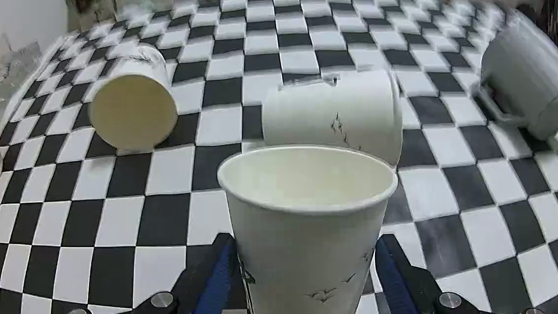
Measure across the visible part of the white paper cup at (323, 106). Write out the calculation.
Real span ~ 7.9 cm
Endpoints: (266, 97), (401, 120)
Span in the image = sqrt((401 - 266)**2 + (120 - 97)**2) = 137 px
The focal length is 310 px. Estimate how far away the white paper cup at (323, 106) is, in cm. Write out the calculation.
Distance = focal length * real span / span in the image = 310 * 7.9 / 137 = 17.9 cm
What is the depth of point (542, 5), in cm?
197.2
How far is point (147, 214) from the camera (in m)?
0.18
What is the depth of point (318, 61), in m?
0.28
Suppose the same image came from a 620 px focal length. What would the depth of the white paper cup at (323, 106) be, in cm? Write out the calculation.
Distance = focal length * real span / span in the image = 620 * 7.9 / 137 = 35.8 cm
